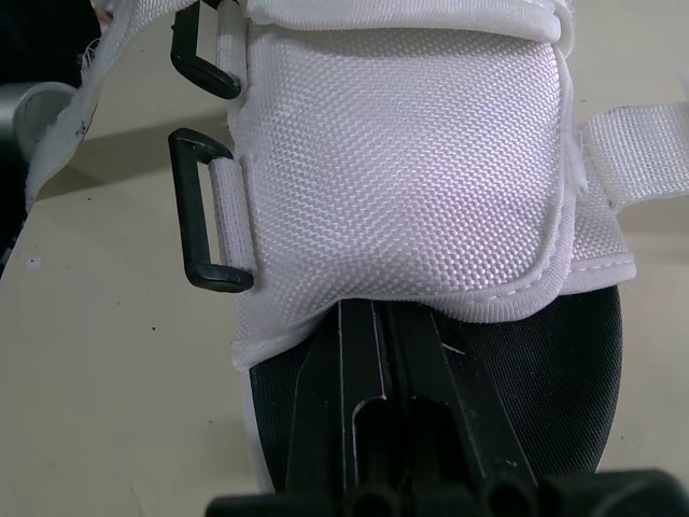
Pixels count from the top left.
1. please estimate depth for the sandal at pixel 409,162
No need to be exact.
The camera is 8 cm from the sandal at pixel 409,162.
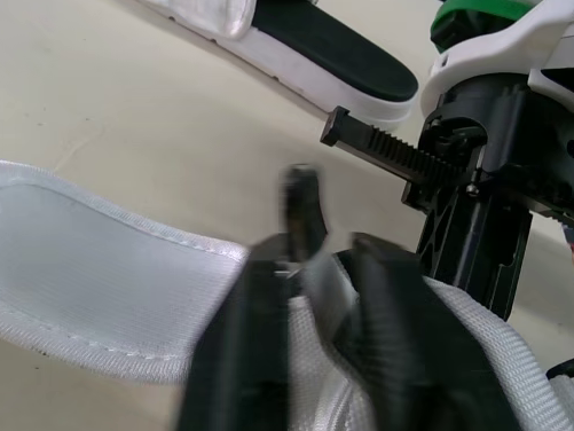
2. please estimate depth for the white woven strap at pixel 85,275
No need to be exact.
The camera is 10 cm from the white woven strap at pixel 85,275.
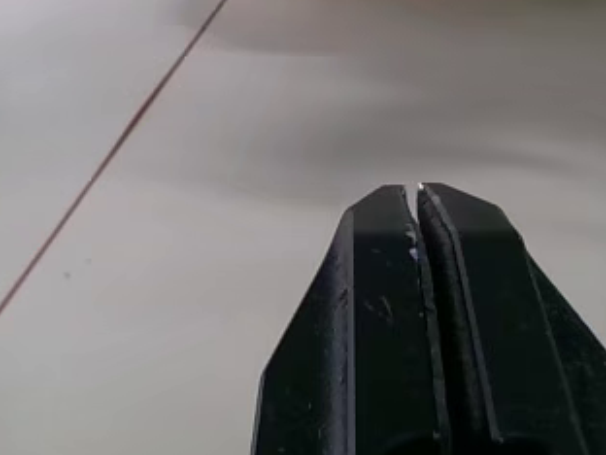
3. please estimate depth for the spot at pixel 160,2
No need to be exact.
The camera is 36 cm from the spot at pixel 160,2.
